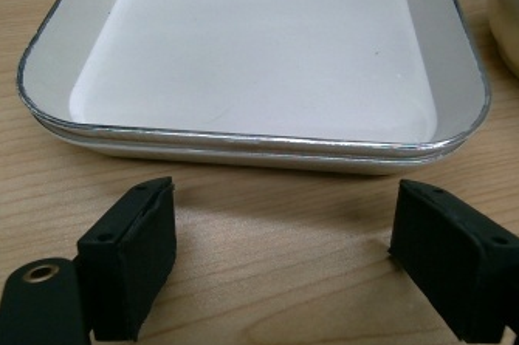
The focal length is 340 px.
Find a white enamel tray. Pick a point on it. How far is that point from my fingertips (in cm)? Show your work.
Where the fingertips would meet: pixel (281, 203), depth ~ 11.4 cm
White enamel tray: pixel (310, 82), depth ~ 13.3 cm
Forward = object depth - fingertip depth = 13.3 - 11.4 = 1.9 cm
Right of the fingertips ~ 1.3 cm
Down from the fingertips ~ -4.7 cm
Distance = sqrt(forward**2 + right**2 + down**2) = sqrt(1.9**2 + 1.3**2 + (-4.7)**2) = 5.2 cm
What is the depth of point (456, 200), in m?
0.077
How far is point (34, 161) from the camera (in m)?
0.120
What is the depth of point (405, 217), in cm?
8.5
